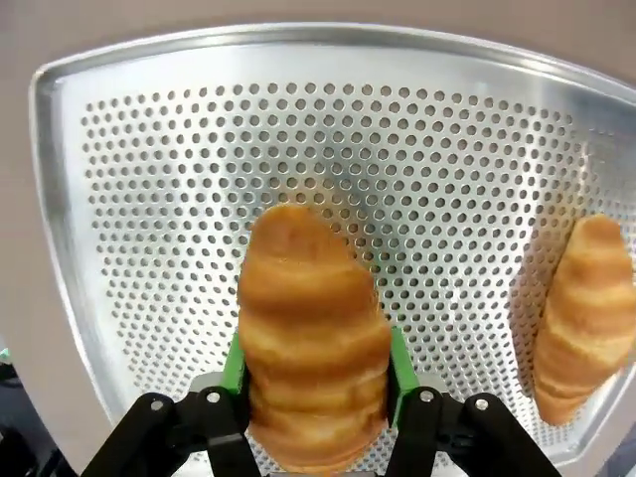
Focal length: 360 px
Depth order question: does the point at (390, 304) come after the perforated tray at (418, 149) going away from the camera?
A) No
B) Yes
B)
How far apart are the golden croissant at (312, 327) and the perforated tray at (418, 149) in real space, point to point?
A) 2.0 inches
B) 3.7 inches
B)
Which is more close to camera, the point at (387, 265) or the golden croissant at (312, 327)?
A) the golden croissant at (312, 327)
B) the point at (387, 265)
A)
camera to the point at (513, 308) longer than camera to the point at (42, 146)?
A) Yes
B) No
A)
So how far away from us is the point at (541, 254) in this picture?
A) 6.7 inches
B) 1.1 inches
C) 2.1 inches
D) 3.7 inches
A)
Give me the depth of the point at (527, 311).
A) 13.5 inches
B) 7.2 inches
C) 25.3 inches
B)
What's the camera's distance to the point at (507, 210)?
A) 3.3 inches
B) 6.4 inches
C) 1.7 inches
B)
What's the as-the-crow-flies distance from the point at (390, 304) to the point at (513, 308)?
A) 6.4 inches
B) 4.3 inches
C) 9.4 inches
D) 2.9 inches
D)
